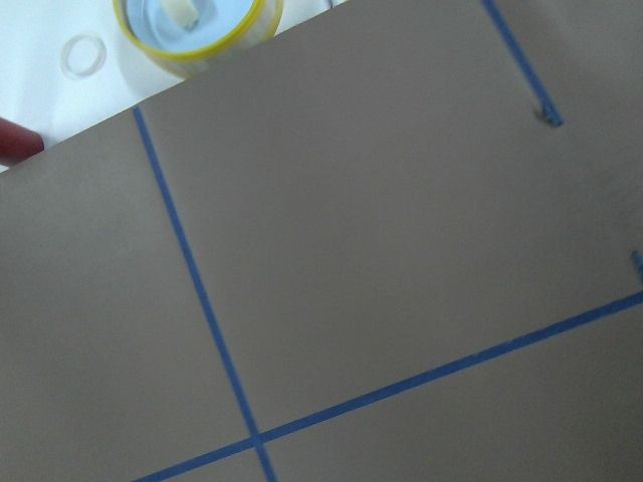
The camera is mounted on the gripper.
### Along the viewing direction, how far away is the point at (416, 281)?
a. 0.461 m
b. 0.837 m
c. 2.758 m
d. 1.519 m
a

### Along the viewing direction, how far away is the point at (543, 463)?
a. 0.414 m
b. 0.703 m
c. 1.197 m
a

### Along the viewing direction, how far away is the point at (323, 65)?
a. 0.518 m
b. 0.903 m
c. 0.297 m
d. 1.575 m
a

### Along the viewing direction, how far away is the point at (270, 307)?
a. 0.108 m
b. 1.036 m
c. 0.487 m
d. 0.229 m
c

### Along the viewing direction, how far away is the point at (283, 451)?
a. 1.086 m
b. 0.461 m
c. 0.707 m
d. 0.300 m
b

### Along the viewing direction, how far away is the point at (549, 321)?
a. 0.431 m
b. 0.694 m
a

